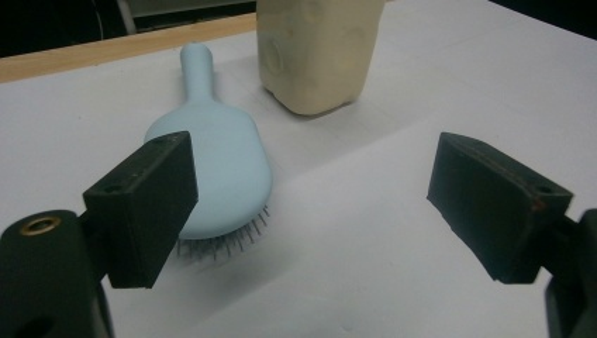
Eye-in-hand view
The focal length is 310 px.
(1) Please determine whether the point at [493, 126] is closer to the camera than the point at [264, 320].
Solution: No
(2) For this image, determine the depth of the point at [310, 300]. Give it in inches.
Solution: 6 in
(3) From the camera, how far is the point at [313, 26] in inches?
Solution: 8 in
(4) I need the actual distance from the point at [313, 26] to the point at [100, 127], not the on-screen one. Give it in inches.
Solution: 7 in
(5) please estimate depth for the point at [300, 62]
Give it in inches.
Solution: 9 in
(6) Work out which of the point at [100, 127] and the point at [466, 151] is closer to the camera.
Solution: The point at [466, 151]
